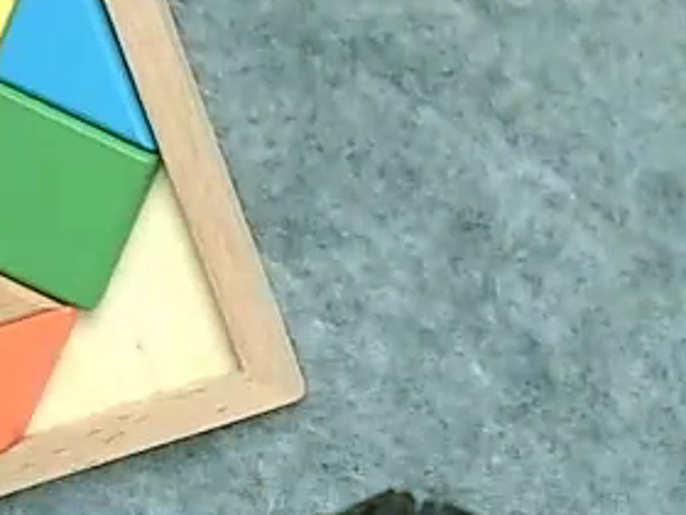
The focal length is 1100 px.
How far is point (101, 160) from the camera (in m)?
0.222
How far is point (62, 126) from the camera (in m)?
0.220
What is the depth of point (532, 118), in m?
0.232
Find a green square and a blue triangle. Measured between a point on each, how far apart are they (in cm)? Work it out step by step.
Green square: pixel (40, 199), depth ≈ 22.3 cm
Blue triangle: pixel (57, 57), depth ≈ 21.7 cm
Offset in the image plane ≈ 2.8 cm
Depth offset = 22.3 - 21.7 = 0.6 cm
Straight-line distance = √(offset in the image plane² + depth offset²) = √(2.8² + 0.6²) = 2.9 cm
